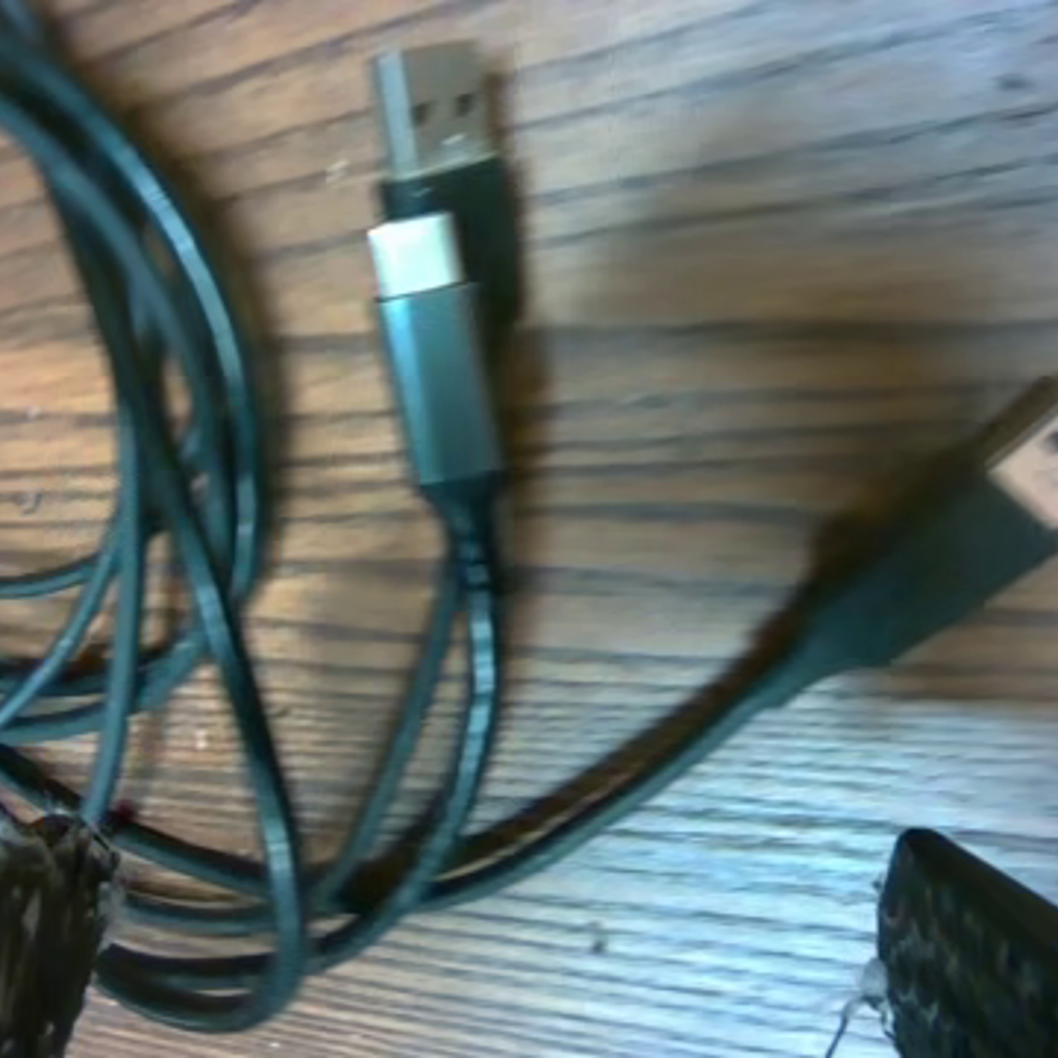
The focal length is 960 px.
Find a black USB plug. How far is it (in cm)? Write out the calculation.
Position in the image: (445, 171)
Opposite edges: (383, 208), (514, 187)
Span in the image = √((514 - 383)² + (208 - 187)²) = 133 px
Physical span ≈ 1.6 cm
Distance from the camera = focal length · physical span / span in the image = 960 · 1.6 / 133 = 11.5 cm
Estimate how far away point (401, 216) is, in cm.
10.6
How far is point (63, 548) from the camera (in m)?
0.149
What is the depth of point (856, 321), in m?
0.105
